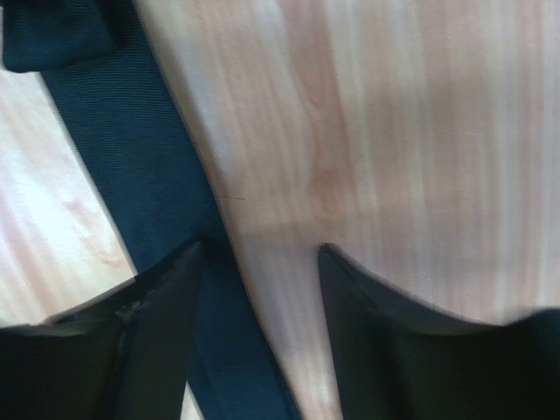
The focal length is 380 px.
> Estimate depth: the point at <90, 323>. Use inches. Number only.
2.8
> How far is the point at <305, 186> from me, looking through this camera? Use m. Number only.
0.143
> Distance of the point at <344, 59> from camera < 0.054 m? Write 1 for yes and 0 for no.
0
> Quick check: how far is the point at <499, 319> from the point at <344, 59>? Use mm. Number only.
124
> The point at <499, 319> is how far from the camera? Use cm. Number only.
16.1
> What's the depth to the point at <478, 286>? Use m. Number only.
0.156
